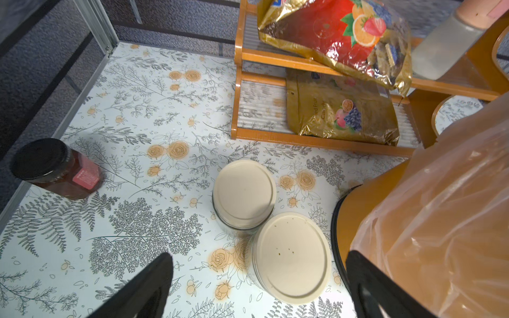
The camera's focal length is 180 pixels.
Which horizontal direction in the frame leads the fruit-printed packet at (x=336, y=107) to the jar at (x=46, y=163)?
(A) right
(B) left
(B)
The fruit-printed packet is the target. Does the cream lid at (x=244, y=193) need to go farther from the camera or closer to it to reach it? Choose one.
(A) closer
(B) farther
(B)
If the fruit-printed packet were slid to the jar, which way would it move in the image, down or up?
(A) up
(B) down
(B)
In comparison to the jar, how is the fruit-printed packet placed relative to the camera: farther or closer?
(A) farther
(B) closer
(A)
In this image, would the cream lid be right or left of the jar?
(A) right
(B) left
(A)
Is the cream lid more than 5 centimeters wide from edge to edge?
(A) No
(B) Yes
(B)
